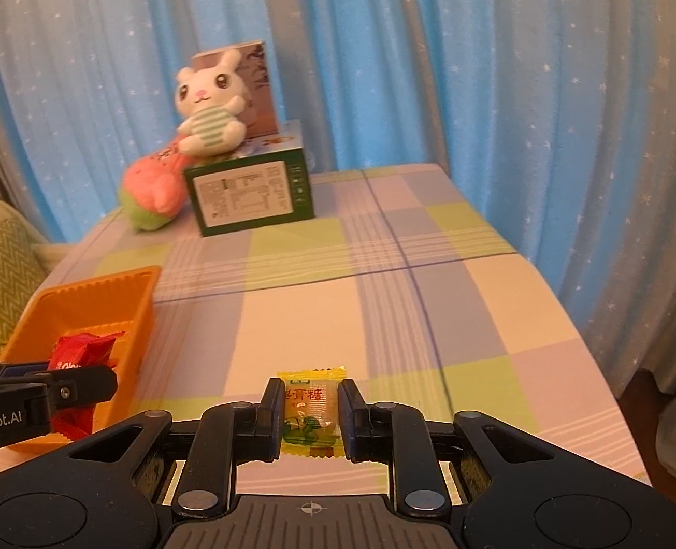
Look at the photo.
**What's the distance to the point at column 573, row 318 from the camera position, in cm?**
The depth is 108.9 cm.

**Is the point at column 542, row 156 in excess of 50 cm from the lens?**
yes

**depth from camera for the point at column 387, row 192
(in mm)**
Roughly 721 mm from the viewpoint.

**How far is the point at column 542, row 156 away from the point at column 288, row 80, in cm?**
Approximately 59.5 cm.

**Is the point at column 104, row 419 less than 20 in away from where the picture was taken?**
yes

